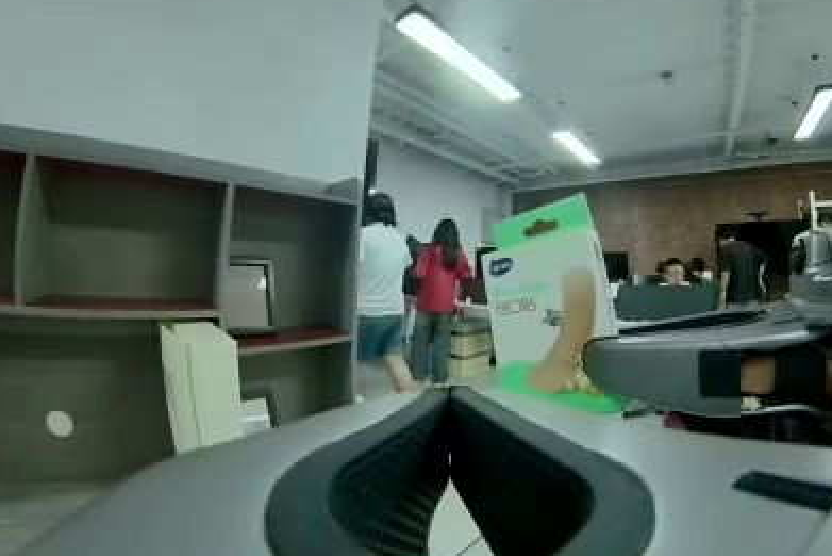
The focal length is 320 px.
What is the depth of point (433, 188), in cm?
455.1
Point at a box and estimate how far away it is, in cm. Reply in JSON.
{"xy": [550, 303], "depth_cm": 17.3}
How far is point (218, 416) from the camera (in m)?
0.331
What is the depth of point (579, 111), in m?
3.393
